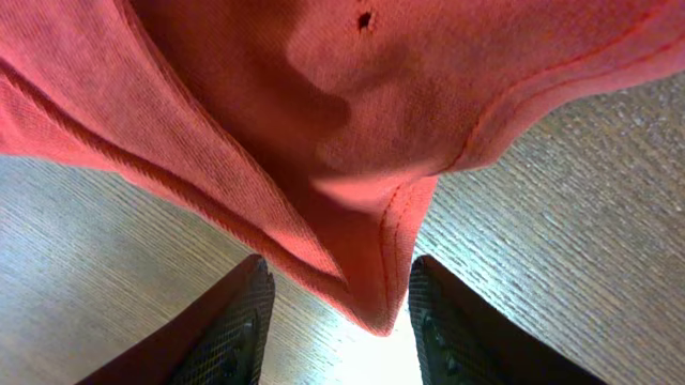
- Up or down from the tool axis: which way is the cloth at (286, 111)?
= up
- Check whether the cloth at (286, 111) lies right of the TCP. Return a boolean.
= False
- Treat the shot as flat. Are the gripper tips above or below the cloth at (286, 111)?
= Below
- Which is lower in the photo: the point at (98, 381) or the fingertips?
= The point at (98, 381)
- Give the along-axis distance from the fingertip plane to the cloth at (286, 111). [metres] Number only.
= 0.016
